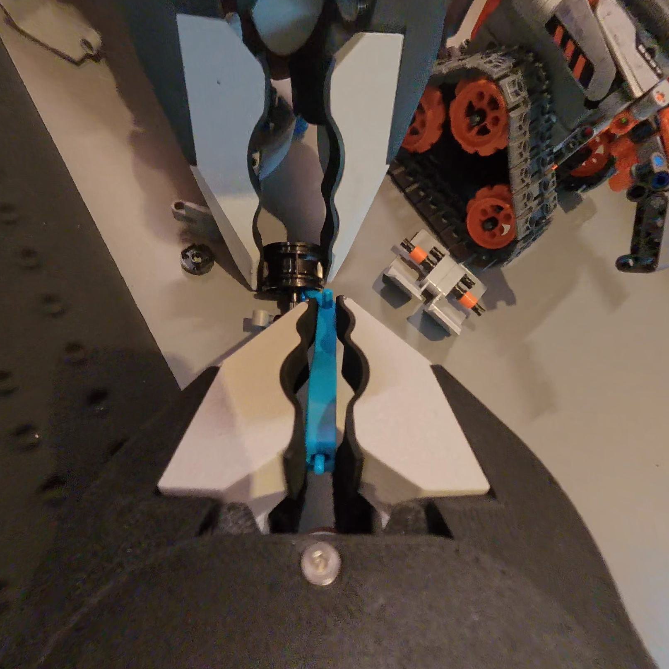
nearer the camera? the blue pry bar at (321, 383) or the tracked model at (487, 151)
the blue pry bar
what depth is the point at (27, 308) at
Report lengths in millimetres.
126 mm
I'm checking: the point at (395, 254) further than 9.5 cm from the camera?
yes
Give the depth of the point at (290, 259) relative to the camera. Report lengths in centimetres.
15.1 cm
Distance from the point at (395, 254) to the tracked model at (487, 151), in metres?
0.070 m
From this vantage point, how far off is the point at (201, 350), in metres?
0.158 m
